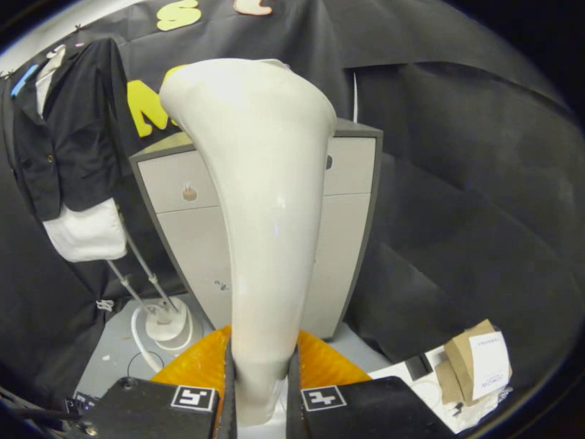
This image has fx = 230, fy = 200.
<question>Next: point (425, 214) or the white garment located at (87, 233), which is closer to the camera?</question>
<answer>The white garment located at (87, 233), I think.</answer>
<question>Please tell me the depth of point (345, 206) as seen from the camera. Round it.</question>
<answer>About 19 inches from the camera.</answer>
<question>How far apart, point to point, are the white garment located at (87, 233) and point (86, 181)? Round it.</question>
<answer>The distance is about 6 inches.</answer>
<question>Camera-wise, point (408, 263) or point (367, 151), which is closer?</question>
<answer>Point (367, 151) is nearer the lens.</answer>
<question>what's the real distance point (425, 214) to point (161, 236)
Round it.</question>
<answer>~30 inches</answer>
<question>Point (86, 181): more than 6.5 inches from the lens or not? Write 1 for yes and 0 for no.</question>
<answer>1</answer>
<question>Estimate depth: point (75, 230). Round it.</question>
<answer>Its depth is about 16 inches.</answer>
